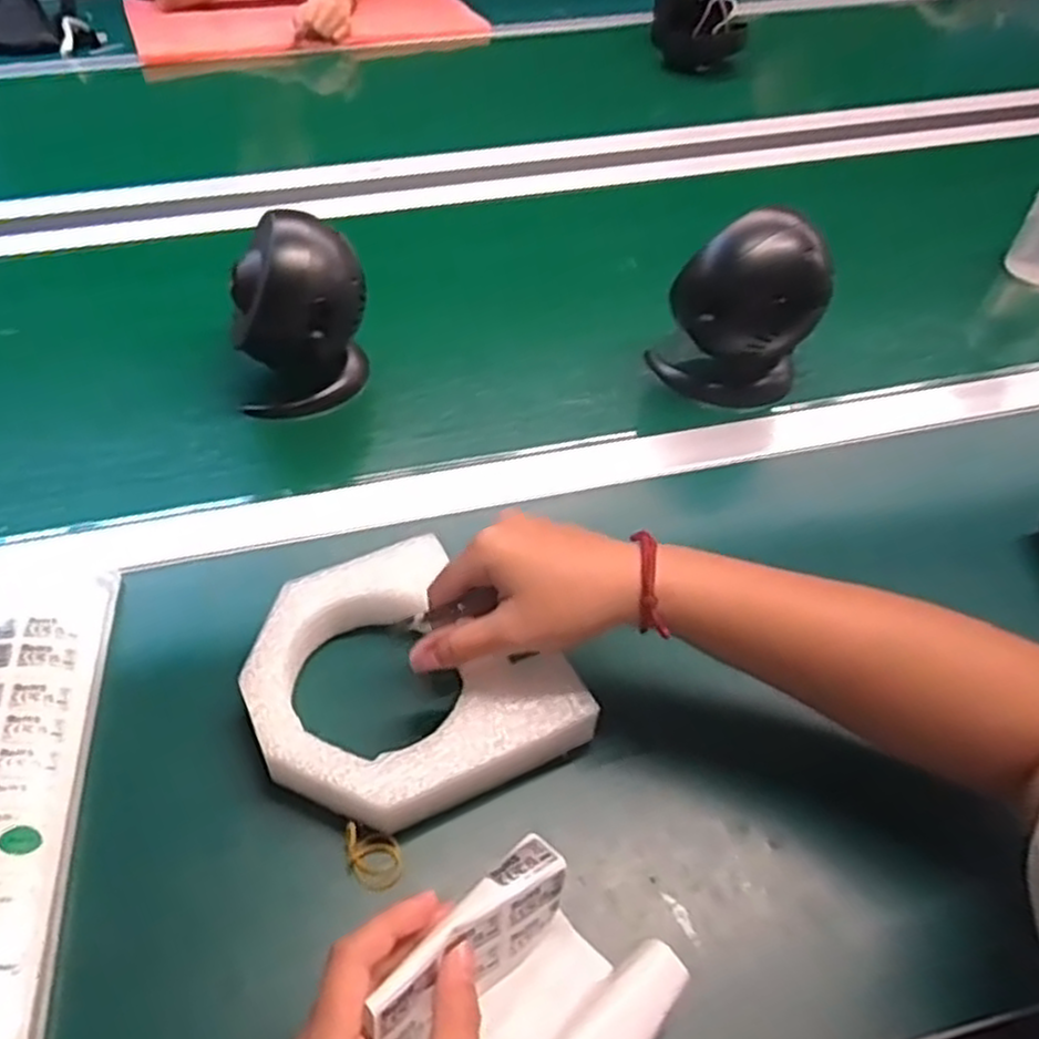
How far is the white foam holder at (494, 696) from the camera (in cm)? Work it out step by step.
Endpoints: (280, 787), (563, 657)
Physical size ≈ 17.0 cm
Apparent size = √((563 − 280)² + (787 − 657)²) = 311 px
Focal length ≈ 820 px
Depth = focal length × physical size ÷ apparent size = 820 × 17.0 ÷ 311 = 44.8 cm
